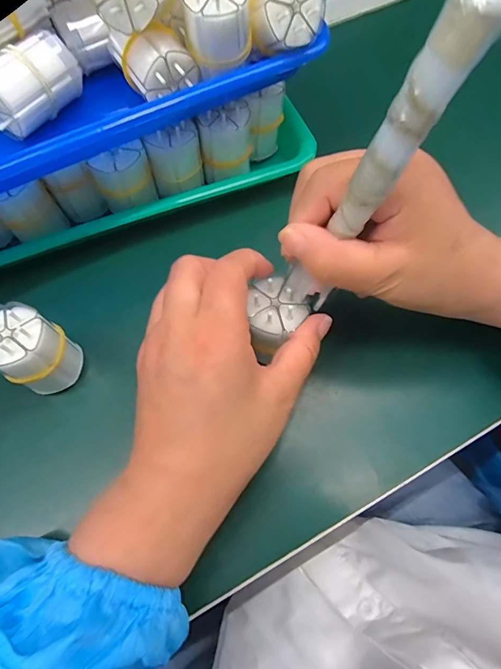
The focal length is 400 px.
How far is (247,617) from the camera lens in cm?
29.2

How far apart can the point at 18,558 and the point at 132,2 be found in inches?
11.56

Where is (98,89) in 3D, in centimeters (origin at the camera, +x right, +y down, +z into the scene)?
(-10.5, -16.9, 27.9)

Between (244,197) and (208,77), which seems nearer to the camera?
(208,77)

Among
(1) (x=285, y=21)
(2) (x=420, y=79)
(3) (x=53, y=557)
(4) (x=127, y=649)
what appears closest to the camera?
(2) (x=420, y=79)

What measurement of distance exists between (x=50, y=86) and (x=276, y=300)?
19.2 cm

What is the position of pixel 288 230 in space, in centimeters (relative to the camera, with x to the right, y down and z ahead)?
(1.9, -5.1, 19.7)

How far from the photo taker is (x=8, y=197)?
0.850ft

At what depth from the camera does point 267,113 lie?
0.31m

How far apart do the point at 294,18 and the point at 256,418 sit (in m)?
0.23

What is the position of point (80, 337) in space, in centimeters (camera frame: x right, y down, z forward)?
(-12.3, 0.2, 28.9)

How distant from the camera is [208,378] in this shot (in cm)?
17.8

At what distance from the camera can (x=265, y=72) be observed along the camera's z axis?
261 mm

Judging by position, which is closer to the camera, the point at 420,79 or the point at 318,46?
the point at 420,79

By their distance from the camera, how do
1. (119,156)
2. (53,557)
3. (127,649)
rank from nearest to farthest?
(127,649)
(53,557)
(119,156)

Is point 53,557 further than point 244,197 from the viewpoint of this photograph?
No

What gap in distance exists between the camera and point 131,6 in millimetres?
216

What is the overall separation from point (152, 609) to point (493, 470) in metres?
0.54

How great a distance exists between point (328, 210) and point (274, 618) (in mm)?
279

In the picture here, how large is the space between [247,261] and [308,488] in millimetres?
153

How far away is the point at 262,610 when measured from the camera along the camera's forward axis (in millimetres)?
290

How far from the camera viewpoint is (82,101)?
279 millimetres

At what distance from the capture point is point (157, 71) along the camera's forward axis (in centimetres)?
24.0
